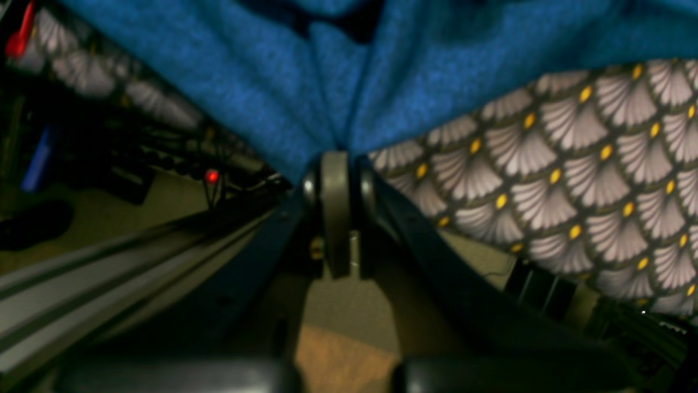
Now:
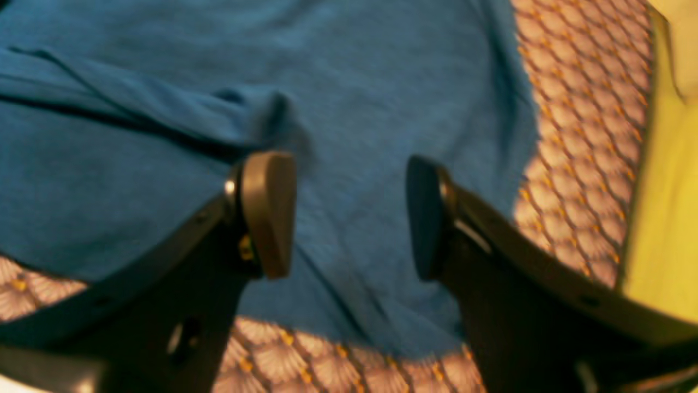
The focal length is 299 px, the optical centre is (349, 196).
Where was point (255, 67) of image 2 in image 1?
out of view
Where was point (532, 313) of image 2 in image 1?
on the gripper
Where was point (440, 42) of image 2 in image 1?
out of view
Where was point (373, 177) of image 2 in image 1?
out of view
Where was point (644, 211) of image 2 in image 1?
out of view
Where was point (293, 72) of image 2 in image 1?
out of view
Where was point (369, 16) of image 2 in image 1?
out of view
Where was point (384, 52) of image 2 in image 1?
out of view
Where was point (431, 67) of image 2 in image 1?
out of view
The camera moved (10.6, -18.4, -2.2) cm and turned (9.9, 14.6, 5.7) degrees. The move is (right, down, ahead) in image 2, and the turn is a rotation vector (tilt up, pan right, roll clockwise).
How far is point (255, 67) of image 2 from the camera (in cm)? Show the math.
In image 1: out of view, so can't triangulate
Estimated depth ≈ 20.0 cm
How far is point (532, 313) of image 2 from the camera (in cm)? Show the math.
In image 1: it moves with the camera, so can't triangulate
Estimated depth ≈ 5.9 cm
